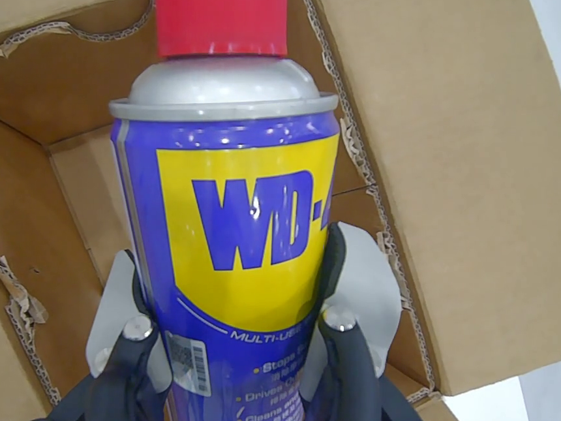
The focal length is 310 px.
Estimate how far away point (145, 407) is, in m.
0.084
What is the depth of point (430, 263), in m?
0.199
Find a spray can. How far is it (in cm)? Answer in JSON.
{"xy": [224, 136], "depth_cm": 6.9}
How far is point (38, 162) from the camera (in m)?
0.281
